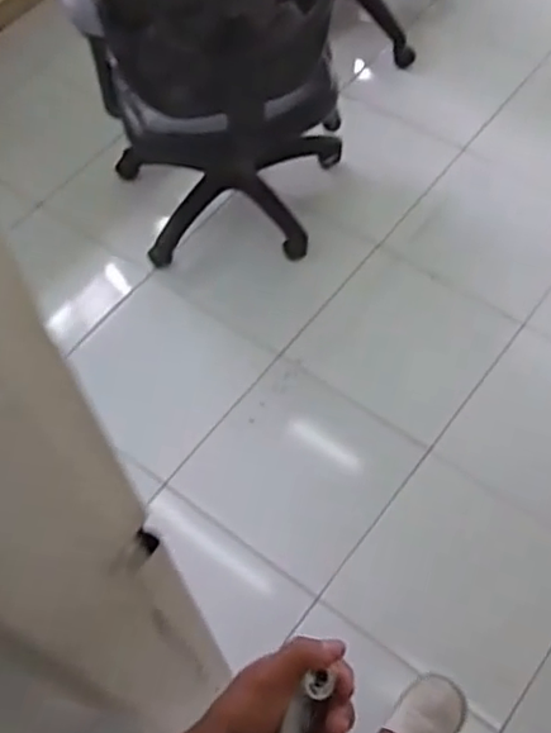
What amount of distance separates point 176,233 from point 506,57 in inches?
45.14

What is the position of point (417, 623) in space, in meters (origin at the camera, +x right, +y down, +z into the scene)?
(0.275, 0.499, 1.436)

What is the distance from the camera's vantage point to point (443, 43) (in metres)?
2.375

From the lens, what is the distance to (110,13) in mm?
1364

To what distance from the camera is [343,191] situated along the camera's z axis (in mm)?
2004

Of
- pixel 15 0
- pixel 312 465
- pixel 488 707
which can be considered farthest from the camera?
pixel 15 0

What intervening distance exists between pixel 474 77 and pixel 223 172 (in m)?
0.874

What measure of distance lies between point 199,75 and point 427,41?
3.883 ft

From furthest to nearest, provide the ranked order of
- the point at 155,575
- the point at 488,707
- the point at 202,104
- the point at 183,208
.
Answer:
the point at 183,208 → the point at 202,104 → the point at 488,707 → the point at 155,575

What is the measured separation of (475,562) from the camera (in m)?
1.505

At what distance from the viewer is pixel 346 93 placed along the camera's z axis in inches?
87.94

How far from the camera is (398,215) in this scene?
1957 millimetres

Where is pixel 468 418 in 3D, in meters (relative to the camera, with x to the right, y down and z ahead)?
(0.416, 0.114, 1.641)

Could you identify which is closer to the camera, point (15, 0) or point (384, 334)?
point (384, 334)

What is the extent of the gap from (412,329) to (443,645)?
2.408 feet

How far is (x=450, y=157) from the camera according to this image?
6.755 feet

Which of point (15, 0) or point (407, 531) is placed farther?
point (15, 0)

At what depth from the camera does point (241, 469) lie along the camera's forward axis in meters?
1.654

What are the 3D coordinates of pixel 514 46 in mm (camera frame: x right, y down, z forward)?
(697, -928, 2303)

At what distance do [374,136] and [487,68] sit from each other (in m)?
0.438

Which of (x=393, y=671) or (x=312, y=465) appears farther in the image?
(x=312, y=465)

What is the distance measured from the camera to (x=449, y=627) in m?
1.434

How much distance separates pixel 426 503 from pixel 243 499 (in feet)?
1.287
